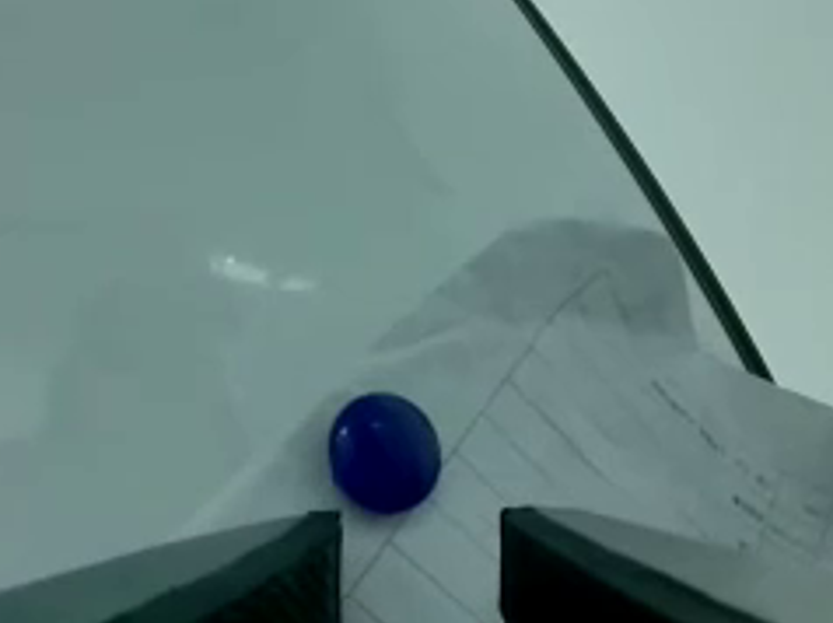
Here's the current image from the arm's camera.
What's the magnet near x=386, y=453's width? 3 cm
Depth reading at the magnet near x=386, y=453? 12 cm
